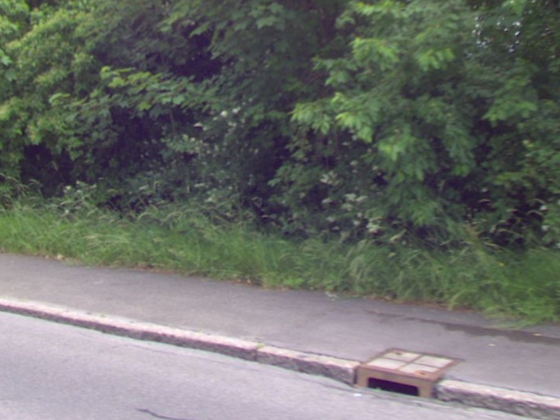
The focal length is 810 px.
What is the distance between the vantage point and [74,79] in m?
10.7

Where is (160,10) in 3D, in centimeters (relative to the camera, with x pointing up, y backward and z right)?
(238, -975, -147)

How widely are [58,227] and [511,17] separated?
5928mm

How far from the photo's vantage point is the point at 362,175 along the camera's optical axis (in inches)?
325

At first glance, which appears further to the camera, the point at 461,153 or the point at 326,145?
the point at 326,145

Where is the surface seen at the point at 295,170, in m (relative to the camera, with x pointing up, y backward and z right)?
(0.48, -10.07, 0.18)

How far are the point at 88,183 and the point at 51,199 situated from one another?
1.94 feet

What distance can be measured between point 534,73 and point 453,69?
2.64 feet

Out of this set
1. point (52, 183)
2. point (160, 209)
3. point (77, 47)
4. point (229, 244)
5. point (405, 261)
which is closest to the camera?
point (405, 261)

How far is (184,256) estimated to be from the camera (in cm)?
858

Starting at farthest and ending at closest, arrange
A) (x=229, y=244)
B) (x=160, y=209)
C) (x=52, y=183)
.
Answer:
(x=52, y=183) → (x=160, y=209) → (x=229, y=244)

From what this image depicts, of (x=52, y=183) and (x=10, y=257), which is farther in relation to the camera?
(x=52, y=183)

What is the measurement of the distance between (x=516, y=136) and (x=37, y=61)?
20.4ft

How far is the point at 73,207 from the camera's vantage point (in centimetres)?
1029

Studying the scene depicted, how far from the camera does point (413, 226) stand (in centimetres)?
790

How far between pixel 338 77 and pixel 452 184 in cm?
175

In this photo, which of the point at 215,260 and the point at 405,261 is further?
the point at 215,260

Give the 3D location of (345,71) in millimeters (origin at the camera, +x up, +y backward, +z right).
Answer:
(1345, -8141, 644)

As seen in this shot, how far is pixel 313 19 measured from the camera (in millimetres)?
8668

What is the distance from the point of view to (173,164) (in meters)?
11.2

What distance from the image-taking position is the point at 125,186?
11029 millimetres

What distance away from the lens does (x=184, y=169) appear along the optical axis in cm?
1021

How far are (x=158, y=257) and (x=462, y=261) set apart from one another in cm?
334
